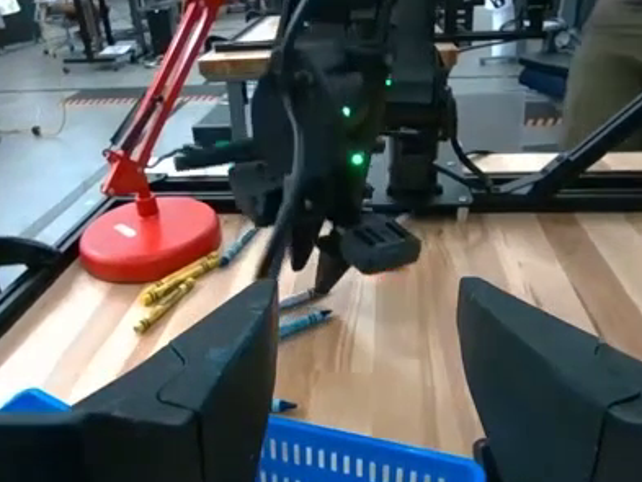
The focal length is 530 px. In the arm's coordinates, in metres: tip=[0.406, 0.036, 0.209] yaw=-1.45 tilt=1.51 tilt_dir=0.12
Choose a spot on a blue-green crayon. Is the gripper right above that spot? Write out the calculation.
Blue-green crayon: at (293, 324)
Going straight down, the gripper lands: below the picture
Offset right in the picture ≈ -0.049 m
Offset up in the picture ≈ 0.279 m
Picture right, in the arm's axes = (cos(yaw), sin(yaw)) = (cos(-1.45), sin(-1.45)) = (0.121, -0.993)
Picture up, in the arm's axes = (-sin(yaw), cos(yaw)) = (0.993, 0.121)
Move = offset right · picture right + offset up · picture up = -0.049 · (0.121, -0.993) + 0.279 · (0.993, 0.121) = (0.271, 0.082) m
Goal = tip + move = (0.406, 0.036) + (0.271, 0.082) = (0.677, 0.118) m
Distance to move = √(0.271² + 0.082²) = 0.283 m
Lined up (within 0.02 m)? 0.283 ≥ 0.02, so no
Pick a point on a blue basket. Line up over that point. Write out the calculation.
Blue basket: at (325, 464)
Going straight down, the gripper lands: below the picture
Offset right in the picture ≈ -0.020 m
Offset up in the picture ≈ 0.114 m
Picture right, in the arm's axes = (cos(yaw), sin(yaw)) = (cos(-1.45), sin(-1.45)) = (0.121, -0.993)
Picture up, in the arm's axes = (-sin(yaw), cos(yaw)) = (0.993, 0.121)
Move = offset right · picture right + offset up · picture up = -0.020 · (0.121, -0.993) + 0.114 · (0.993, 0.121) = (0.111, 0.034) m
Goal = tip + move = (0.406, 0.036) + (0.111, 0.034) = (0.517, 0.070) m
Distance to move = √(0.111² + 0.034²) = 0.116 m
Lined up to begin with (within 0.02 m)? 0.116 ≥ 0.02, so no
